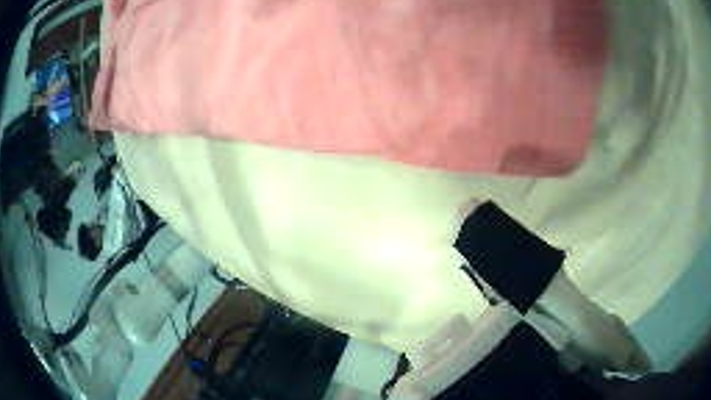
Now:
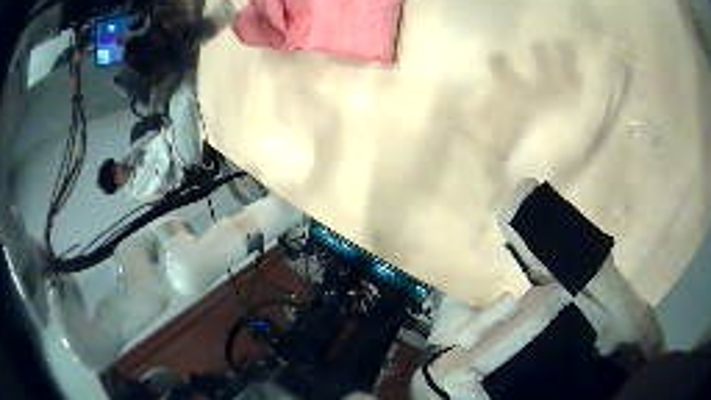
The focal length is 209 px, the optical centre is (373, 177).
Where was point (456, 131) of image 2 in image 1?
[247, 194]
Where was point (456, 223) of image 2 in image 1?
[302, 280]
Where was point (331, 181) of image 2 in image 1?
[206, 236]
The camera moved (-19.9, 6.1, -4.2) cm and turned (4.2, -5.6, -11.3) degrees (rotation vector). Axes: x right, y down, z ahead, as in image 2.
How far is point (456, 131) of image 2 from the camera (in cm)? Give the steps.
Same point in image 1: (247, 194)
Lens distortion: too large to triangulate
Depth by eye ≈ 22.9 cm
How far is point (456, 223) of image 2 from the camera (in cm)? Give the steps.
Same point in image 1: (302, 280)
Lens distortion: too large to triangulate
Depth by eye ≈ 26.8 cm
